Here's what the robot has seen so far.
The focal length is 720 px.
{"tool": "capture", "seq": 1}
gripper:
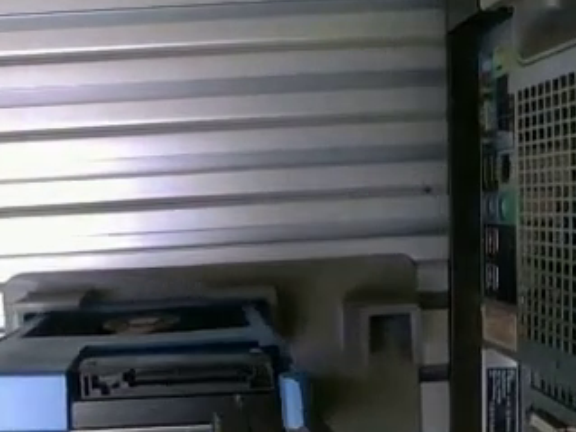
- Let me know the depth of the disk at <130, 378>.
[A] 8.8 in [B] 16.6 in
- [A] 8.8 in
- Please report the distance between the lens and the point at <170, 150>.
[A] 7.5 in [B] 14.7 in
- [B] 14.7 in
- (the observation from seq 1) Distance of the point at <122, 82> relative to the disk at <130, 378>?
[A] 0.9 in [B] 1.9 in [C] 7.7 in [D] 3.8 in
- [C] 7.7 in
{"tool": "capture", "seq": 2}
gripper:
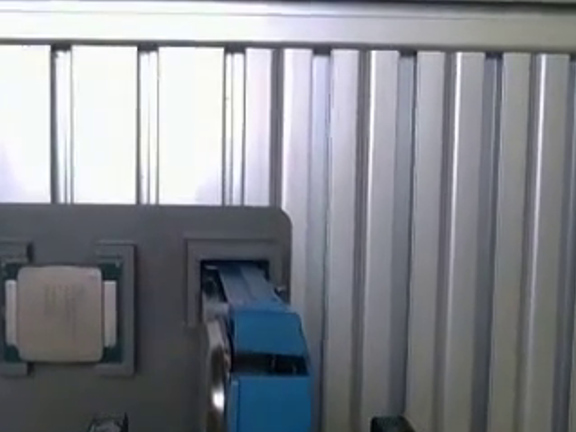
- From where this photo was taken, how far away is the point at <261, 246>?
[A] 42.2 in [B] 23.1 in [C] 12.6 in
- [C] 12.6 in
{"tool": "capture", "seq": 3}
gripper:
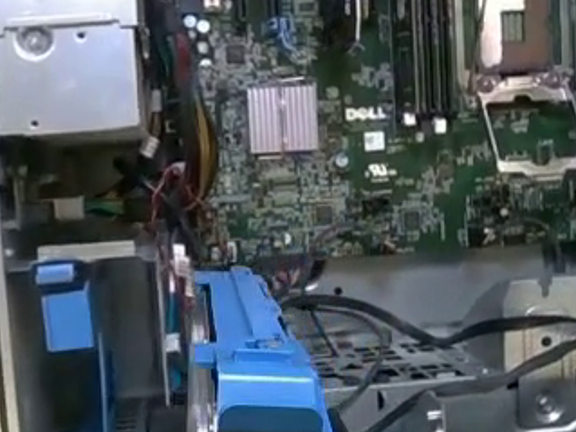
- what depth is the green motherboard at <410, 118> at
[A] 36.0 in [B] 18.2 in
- [B] 18.2 in
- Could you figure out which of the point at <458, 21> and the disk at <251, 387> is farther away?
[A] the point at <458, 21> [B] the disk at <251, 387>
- [A] the point at <458, 21>
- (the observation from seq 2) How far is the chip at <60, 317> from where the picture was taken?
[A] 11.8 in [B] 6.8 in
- [A] 11.8 in
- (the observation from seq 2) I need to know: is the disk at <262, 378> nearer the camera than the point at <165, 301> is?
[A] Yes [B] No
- [A] Yes
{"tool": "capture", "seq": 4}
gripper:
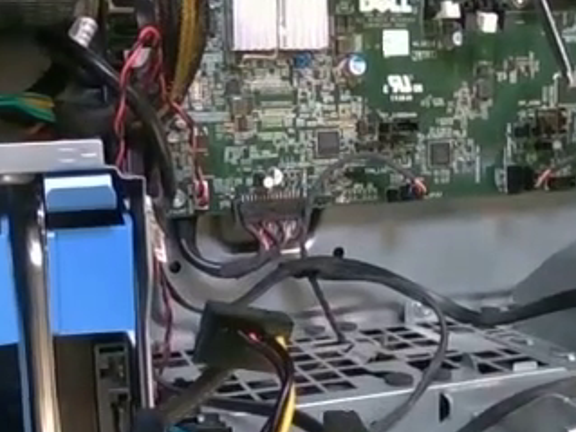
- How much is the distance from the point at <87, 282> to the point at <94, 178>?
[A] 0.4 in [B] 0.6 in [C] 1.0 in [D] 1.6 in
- [C] 1.0 in
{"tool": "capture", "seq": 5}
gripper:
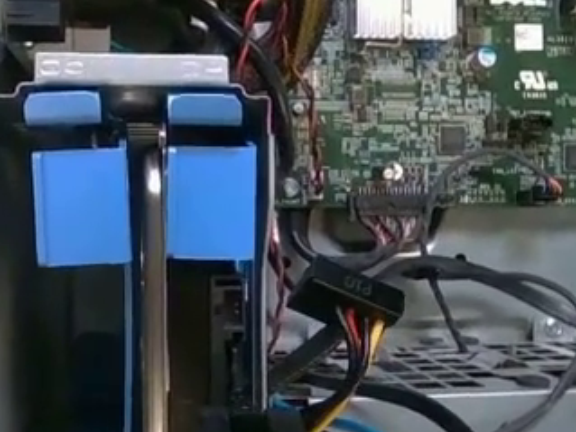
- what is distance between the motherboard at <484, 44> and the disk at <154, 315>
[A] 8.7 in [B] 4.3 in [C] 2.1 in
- [A] 8.7 in
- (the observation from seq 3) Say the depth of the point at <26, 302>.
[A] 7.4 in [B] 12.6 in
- [B] 12.6 in
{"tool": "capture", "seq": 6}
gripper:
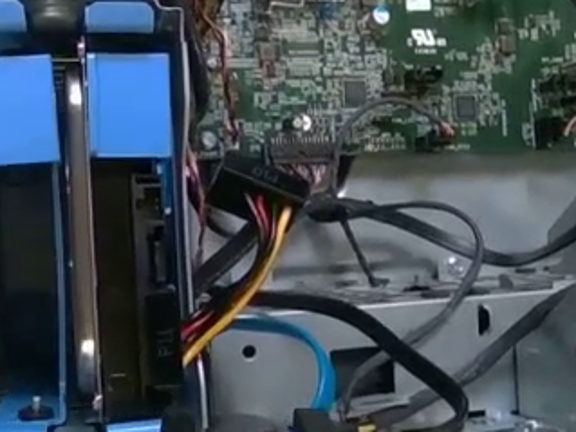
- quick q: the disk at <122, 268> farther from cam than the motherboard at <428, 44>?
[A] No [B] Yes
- [A] No
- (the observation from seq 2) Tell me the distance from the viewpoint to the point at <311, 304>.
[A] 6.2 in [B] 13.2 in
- [B] 13.2 in
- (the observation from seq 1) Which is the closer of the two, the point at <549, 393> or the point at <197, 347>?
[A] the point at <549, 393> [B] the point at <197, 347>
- [B] the point at <197, 347>
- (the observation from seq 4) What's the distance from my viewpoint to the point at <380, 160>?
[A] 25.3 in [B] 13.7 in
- [B] 13.7 in
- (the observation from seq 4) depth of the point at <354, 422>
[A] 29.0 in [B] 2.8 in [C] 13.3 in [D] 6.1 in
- [D] 6.1 in
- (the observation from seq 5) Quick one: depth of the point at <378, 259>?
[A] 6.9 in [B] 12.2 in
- [B] 12.2 in
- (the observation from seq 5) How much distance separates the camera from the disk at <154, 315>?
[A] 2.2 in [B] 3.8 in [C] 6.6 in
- [C] 6.6 in
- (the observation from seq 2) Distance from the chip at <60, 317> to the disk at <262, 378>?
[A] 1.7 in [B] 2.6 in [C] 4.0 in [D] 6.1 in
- [D] 6.1 in
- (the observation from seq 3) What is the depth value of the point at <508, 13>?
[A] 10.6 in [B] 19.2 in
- [B] 19.2 in
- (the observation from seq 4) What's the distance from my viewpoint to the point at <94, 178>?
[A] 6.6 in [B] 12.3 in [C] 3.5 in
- [A] 6.6 in
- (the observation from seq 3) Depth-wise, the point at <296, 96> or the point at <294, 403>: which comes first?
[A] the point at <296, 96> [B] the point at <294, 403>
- [B] the point at <294, 403>
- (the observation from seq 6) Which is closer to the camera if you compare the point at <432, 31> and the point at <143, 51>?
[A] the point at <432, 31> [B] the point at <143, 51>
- [B] the point at <143, 51>
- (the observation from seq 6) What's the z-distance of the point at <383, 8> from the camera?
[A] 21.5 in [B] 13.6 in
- [B] 13.6 in
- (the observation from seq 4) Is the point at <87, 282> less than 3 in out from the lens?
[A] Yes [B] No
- [B] No
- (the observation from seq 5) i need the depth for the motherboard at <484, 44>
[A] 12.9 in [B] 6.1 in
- [A] 12.9 in
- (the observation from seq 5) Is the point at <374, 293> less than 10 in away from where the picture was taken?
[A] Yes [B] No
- [A] Yes
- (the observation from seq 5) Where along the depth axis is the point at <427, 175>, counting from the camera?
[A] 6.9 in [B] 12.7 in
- [B] 12.7 in
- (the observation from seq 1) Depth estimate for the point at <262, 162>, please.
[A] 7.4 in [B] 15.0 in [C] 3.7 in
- [B] 15.0 in
